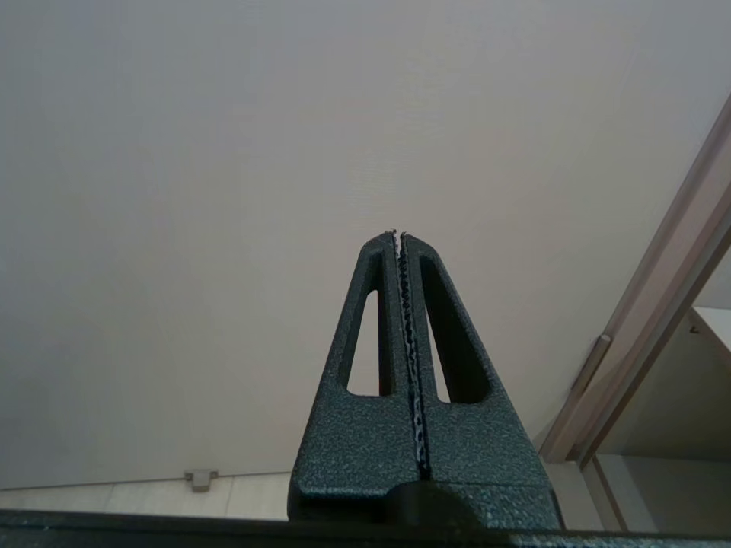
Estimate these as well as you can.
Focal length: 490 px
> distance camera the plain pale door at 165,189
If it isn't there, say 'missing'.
50.0cm
